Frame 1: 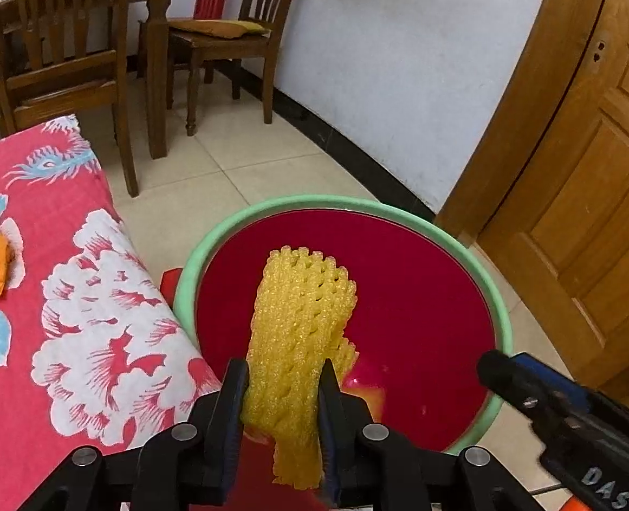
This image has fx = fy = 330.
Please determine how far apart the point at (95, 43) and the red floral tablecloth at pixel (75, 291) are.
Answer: 226.7 centimeters
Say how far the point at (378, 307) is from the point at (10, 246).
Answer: 35.8 centimeters
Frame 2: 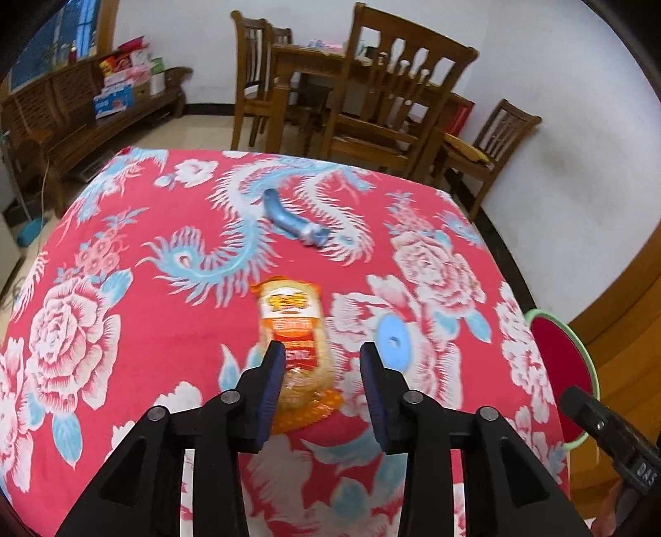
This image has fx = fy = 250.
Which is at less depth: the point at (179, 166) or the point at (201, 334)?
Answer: The point at (201, 334)
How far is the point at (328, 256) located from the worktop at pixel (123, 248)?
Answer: 19.2 centimeters
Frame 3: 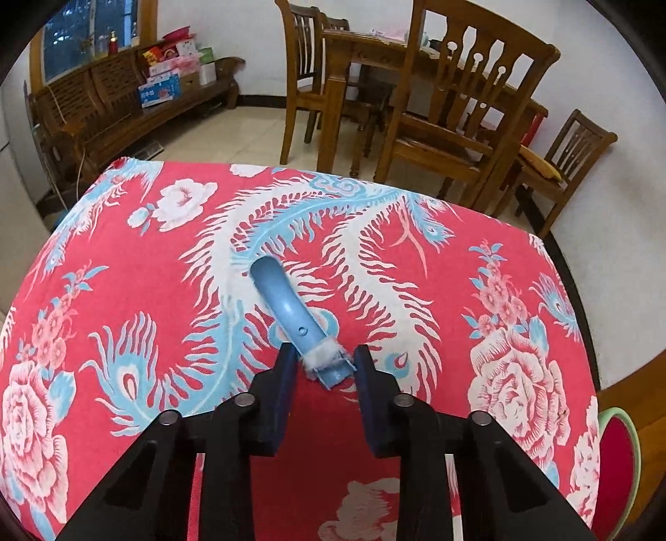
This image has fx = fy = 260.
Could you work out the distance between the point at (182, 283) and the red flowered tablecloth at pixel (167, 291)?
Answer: 1.2 centimeters
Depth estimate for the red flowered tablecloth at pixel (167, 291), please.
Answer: 13.9 centimeters
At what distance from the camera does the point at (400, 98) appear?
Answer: 57.2 centimeters
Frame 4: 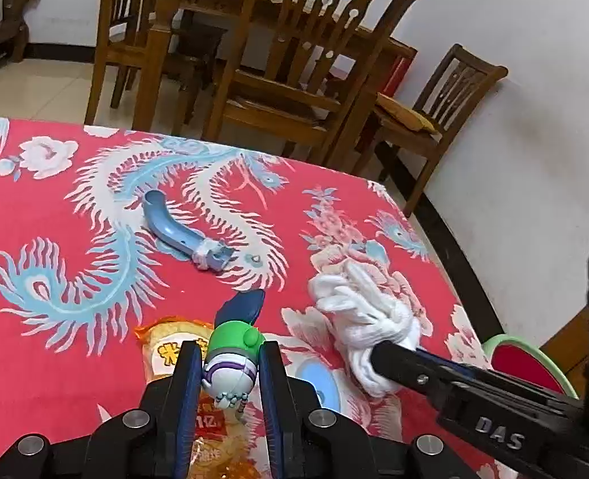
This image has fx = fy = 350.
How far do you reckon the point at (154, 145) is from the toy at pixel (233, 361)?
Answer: 28.2 centimeters
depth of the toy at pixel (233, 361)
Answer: 11.0 centimeters
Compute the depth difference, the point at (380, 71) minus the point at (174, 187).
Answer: 77.4 centimeters
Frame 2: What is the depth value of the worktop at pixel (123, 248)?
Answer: 17.6 centimeters
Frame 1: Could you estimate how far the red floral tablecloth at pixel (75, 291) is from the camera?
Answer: 14.9 centimeters
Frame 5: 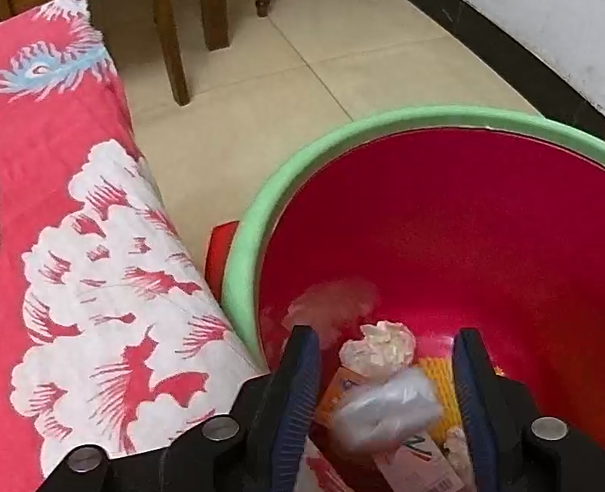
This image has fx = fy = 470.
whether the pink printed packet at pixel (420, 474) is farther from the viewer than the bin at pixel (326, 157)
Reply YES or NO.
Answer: YES
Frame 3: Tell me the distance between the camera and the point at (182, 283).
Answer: 14.5 centimeters
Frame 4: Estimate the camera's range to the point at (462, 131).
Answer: 156.1 centimeters
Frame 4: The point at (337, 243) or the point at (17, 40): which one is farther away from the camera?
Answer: The point at (17, 40)
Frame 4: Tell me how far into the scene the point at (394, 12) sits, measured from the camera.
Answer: 74.2 centimeters
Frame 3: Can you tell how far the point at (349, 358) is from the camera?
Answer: 12.6 centimeters
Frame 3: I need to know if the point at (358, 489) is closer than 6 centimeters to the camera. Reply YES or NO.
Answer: NO
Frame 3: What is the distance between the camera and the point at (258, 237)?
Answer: 17.5 centimeters
